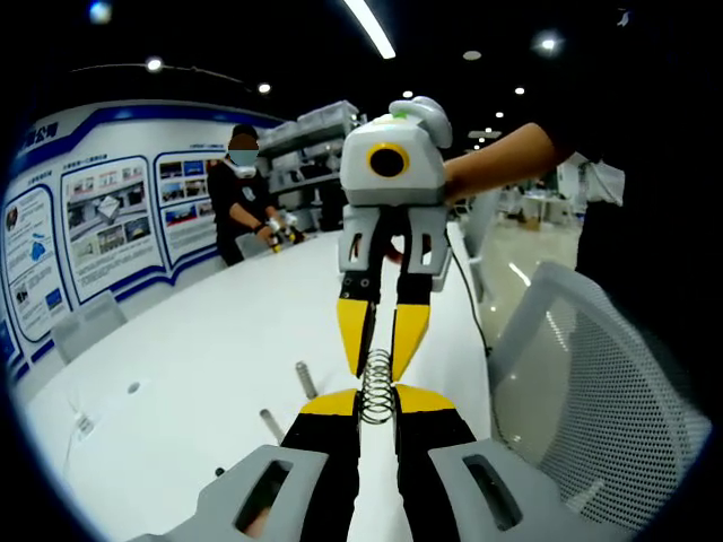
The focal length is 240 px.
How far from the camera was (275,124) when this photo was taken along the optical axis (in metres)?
2.789

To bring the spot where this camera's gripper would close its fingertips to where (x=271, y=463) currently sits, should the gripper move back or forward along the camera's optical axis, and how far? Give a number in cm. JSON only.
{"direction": "back", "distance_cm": 6.3}

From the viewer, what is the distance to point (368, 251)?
0.167 m

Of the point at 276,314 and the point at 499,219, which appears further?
the point at 499,219

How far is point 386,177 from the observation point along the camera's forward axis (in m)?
0.153

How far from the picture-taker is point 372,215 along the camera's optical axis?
181mm

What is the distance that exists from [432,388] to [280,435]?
0.192 metres

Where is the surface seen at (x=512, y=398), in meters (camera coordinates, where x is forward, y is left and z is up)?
(0.232, -0.179, -0.152)

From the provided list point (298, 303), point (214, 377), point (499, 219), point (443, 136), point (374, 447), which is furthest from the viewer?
point (499, 219)

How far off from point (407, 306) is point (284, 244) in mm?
1525

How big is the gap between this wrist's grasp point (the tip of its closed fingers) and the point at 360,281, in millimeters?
69

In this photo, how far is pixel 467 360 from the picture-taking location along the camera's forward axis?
1.020 ft

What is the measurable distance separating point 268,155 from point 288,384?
122.73 inches

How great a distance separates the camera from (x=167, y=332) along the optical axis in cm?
49.0

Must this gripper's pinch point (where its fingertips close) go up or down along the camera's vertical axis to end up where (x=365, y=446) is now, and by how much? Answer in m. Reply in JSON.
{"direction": "down", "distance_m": 0.121}

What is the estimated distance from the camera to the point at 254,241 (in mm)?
1357

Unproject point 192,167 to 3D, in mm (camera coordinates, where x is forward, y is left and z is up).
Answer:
(1733, 1770, 1090)

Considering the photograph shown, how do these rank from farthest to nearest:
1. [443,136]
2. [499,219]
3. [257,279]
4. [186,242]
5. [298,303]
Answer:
[499,219] > [186,242] > [257,279] > [298,303] > [443,136]

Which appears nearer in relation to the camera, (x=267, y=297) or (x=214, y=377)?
(x=214, y=377)

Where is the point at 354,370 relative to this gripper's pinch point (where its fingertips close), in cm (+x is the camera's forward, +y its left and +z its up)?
(1.8, 1.2, 0.3)

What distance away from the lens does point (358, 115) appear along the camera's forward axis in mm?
2295

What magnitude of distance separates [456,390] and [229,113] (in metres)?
3.272

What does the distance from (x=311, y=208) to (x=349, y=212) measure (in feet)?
8.123

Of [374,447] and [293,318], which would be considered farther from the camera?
[293,318]

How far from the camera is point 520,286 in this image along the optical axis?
206.8 cm

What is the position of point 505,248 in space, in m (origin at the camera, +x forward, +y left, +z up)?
(3.173, -2.047, 0.412)

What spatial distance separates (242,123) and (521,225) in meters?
5.292
